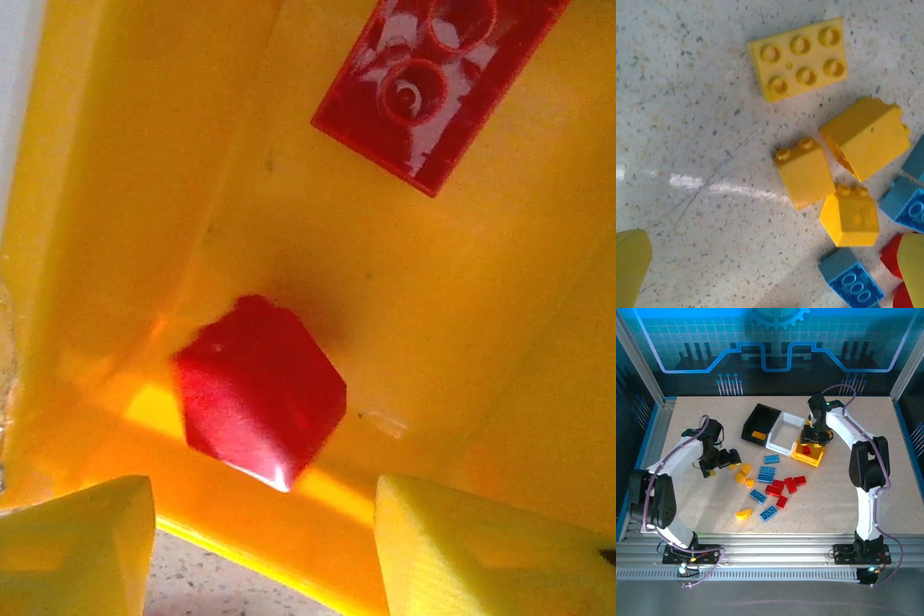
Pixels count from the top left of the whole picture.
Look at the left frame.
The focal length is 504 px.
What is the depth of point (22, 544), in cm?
7.0
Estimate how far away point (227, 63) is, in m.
0.11
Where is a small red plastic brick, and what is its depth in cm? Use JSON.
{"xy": [260, 393], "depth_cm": 11.7}
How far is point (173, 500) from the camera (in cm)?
13.4
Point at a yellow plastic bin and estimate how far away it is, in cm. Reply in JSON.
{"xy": [146, 166], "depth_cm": 9.1}
